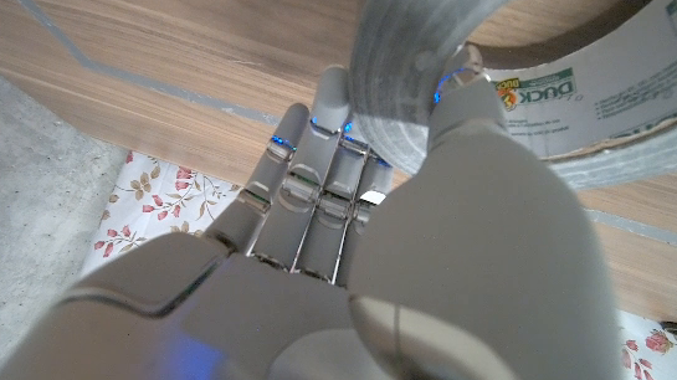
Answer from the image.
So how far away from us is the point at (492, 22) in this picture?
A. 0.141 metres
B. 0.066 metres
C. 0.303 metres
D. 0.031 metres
A.

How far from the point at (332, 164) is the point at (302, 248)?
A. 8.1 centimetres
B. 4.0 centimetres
B.

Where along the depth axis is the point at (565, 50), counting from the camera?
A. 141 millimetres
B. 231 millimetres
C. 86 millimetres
A.

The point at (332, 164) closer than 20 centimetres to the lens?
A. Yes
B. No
A.

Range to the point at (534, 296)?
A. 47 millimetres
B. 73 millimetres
A.

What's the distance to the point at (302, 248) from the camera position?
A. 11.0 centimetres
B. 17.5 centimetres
A.

